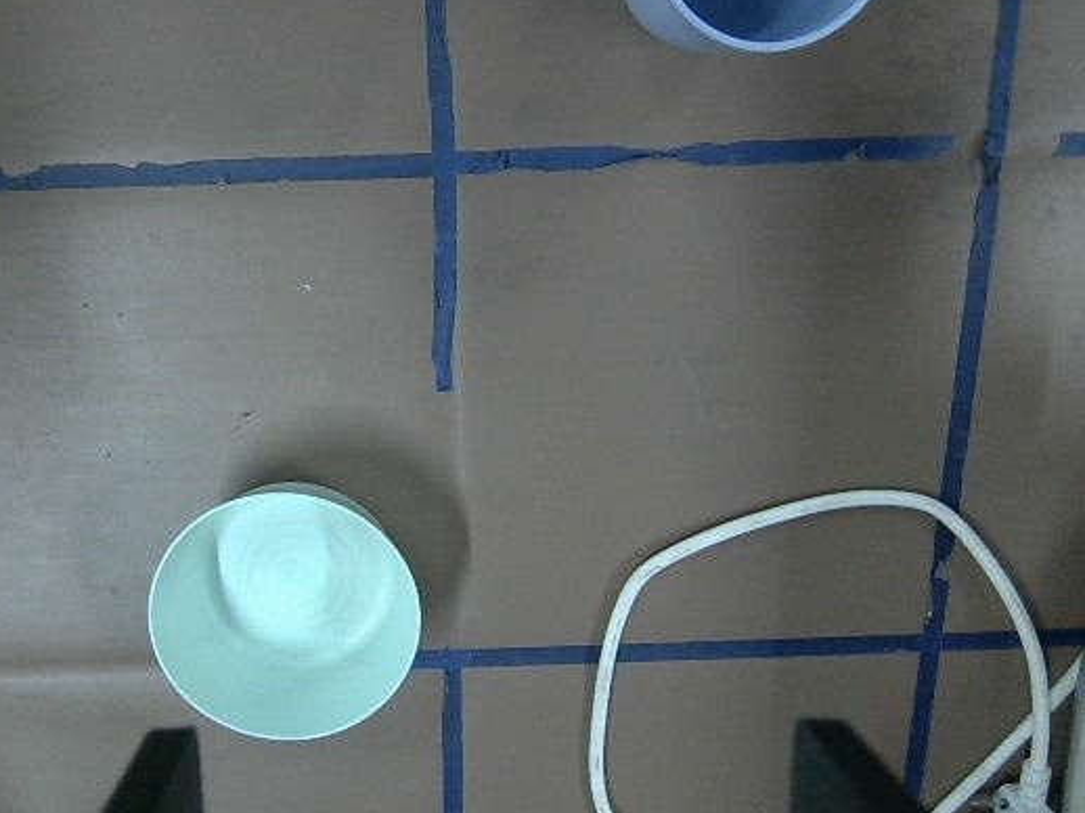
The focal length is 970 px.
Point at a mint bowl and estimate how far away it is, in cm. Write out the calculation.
Location: (283, 610)
Endpoints: (180, 694), (388, 538)
Span in pixels = √((388 - 180)² + (694 - 538)²) = 260 px
Physical span ≈ 11.5 cm
Distance = focal length × physical span / span in pixels = 970 × 11.5 / 260 = 42.9 cm
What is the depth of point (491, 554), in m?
0.465
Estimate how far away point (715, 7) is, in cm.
39.8
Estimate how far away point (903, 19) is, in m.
0.403
